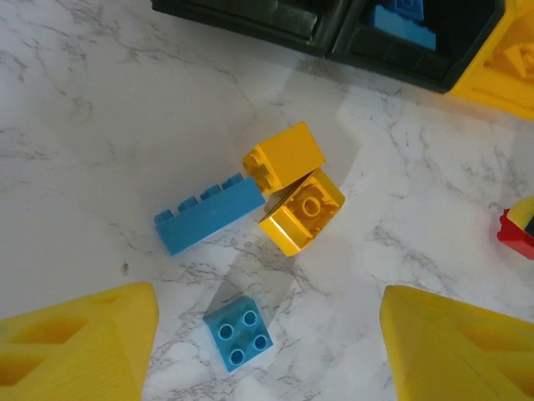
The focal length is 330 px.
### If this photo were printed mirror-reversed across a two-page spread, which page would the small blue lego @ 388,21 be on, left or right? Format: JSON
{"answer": "left"}

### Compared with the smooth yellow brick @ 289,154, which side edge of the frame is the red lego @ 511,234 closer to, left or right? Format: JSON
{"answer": "right"}

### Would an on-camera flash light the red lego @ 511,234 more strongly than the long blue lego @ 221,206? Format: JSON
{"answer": "no"}

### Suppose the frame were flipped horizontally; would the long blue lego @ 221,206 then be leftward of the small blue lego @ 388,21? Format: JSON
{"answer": "no"}

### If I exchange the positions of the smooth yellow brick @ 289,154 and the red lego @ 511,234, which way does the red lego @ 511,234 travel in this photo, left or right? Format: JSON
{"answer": "left"}

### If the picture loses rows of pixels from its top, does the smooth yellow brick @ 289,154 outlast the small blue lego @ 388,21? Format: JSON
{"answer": "yes"}

